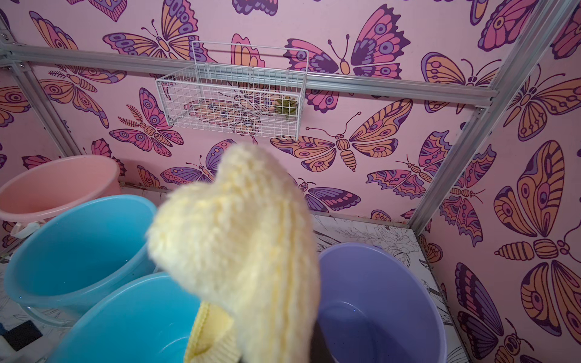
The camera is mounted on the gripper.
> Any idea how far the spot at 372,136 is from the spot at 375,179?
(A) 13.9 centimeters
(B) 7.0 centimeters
A
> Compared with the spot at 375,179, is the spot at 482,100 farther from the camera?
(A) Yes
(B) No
B
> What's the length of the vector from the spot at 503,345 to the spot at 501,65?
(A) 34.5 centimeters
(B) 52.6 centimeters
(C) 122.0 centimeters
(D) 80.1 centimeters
B
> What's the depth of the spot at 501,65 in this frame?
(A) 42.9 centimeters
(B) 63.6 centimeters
A
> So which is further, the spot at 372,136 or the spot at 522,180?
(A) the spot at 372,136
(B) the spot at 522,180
A
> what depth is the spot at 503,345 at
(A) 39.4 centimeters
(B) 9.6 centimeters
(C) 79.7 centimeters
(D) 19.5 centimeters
A
